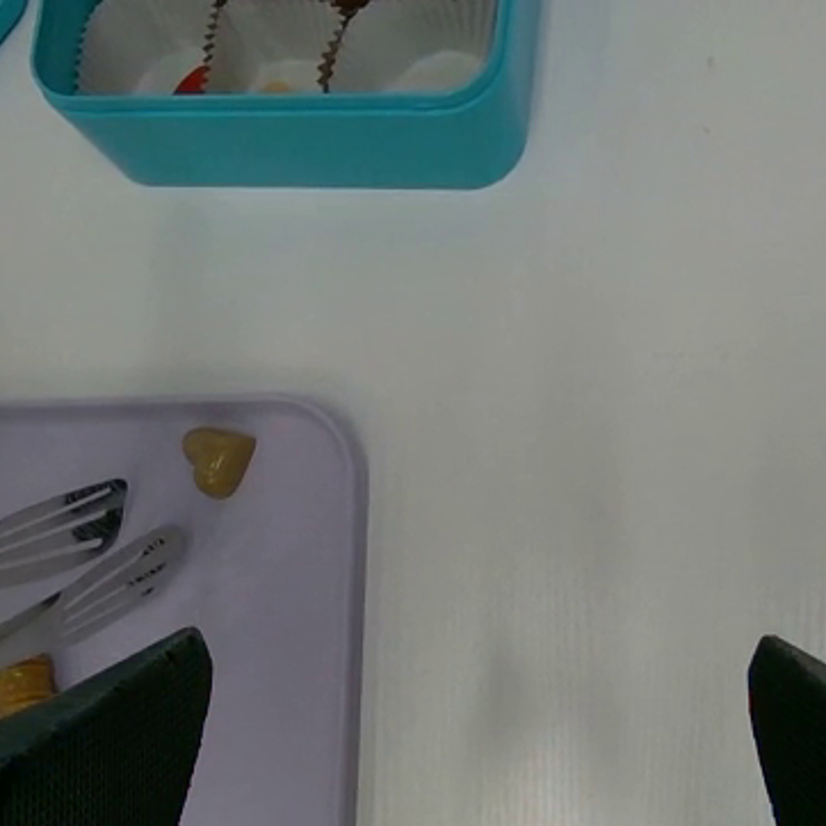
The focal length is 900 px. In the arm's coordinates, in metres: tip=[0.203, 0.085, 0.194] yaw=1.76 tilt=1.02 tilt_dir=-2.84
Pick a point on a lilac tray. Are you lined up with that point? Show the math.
Lilac tray: pixel (268, 582)
Spot straight below the gripper: (576, 664)
Gap right in the image ~ -0.120 m
Gap up in the image ~ 0.031 m
Image right, in the arm's axes = (cos(yaw), sin(yaw)) = (cos(1.76), sin(1.76)) = (-0.188, 0.982)
Image up, in the arm's axes = (-sin(yaw), cos(yaw)) = (-0.982, -0.188)
Move = gap right * image right + gap up * image up = -0.120 * (-0.188, 0.982) + 0.031 * (-0.982, -0.188) = (-0.008, -0.124) m
Goal = tip + move = (0.203, 0.085) + (-0.008, -0.124) = (0.195, -0.039) m
Distance to move = sqrt((-0.008)**2 + (-0.124)**2) = 0.124 m
Lined up (within 0.02 m)? 0.124 >= 0.02, so no
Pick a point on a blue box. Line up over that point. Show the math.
Blue box: pixel (379, 142)
Spot straight below the gripper: (576, 664)
Gap right in the image ~ -0.067 m
Gap up in the image ~ 0.191 m
Image right, in the arm's axes = (cos(yaw), sin(yaw)) = (cos(1.76), sin(1.76)) = (-0.188, 0.982)
Image up, in the arm's axes = (-sin(yaw), cos(yaw)) = (-0.982, -0.188)
Move = gap right * image right + gap up * image up = -0.067 * (-0.188, 0.982) + 0.191 * (-0.982, -0.188) = (-0.175, -0.102) m
Goal = tip + move = (0.203, 0.085) + (-0.175, -0.102) = (0.028, -0.017) m
Distance to move = sqrt((-0.175)**2 + (-0.102)**2) = 0.203 m
Lined up before moving (within 0.02 m)? 0.203 >= 0.02, so no
